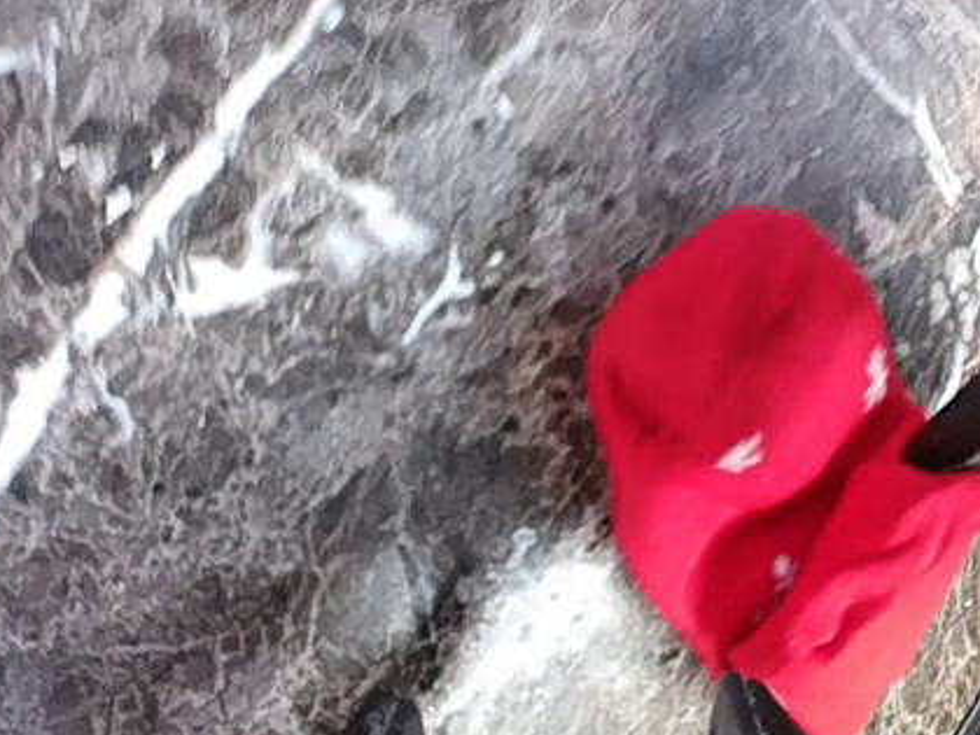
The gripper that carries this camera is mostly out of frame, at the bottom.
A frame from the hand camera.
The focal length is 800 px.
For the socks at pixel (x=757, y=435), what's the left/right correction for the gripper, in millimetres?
right 34 millimetres
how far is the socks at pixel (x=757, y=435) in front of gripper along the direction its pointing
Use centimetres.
5.3 centimetres
